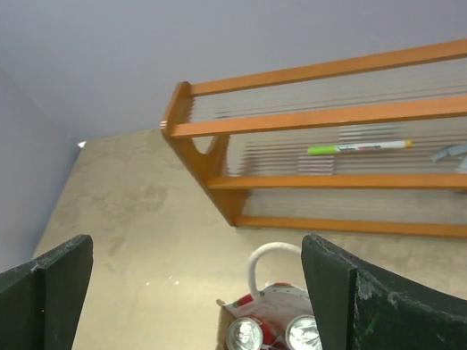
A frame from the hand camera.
[request] What distance is the red-tab can @ [254, 340] from the robot's fingertips in m? Tell me briefly.
[reply] About 0.376 m straight-line.
[request] What distance is the dark can @ [302, 333] from the robot's fingertips in m? Tell me briefly.
[reply] About 0.371 m straight-line.
